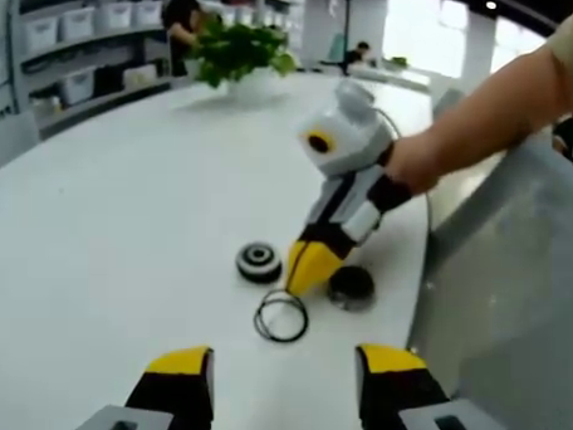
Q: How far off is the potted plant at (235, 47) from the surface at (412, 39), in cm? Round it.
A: Somewhere around 460 cm.
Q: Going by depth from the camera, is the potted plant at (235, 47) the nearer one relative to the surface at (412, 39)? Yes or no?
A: yes
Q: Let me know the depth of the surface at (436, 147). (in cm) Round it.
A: It's roughly 24 cm from the lens.
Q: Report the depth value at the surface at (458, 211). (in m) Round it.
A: Roughly 0.29 m from the viewpoint.
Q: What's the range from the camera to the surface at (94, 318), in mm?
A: About 196 mm from the camera.
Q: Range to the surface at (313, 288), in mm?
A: It's about 249 mm away.
